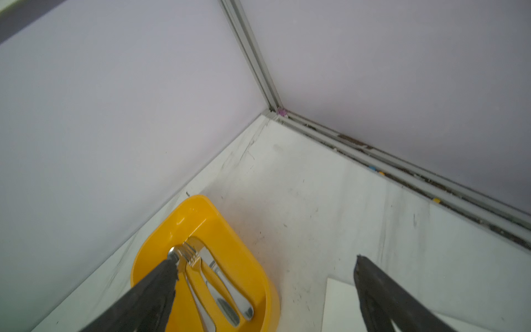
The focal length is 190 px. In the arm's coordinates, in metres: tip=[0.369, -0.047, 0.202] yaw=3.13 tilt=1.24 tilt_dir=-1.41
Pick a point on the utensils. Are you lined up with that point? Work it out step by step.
Utensils: at (229, 287)
Spot straight below the gripper: (333, 307)
Gap right in the picture ≈ -0.142 m
Gap up in the picture ≈ 0.030 m
Picture right, in the arm's axes = (cos(yaw), sin(yaw)) = (cos(3.13), sin(3.13)) = (-1.000, 0.012)
Picture up, in the arm's axes = (-sin(yaw), cos(yaw)) = (-0.012, -1.000)
Move = gap right · picture right + gap up · picture up = -0.142 · (-1.000, 0.012) + 0.030 · (-0.012, -1.000) = (0.142, -0.032) m
Target = tip + move = (0.369, -0.047) + (0.142, -0.032) = (0.511, -0.079) m
Length of the move = √(0.142² + (-0.032)²) = 0.146 m
Lined up (within 0.02 m)? 0.146 ≥ 0.02, so no
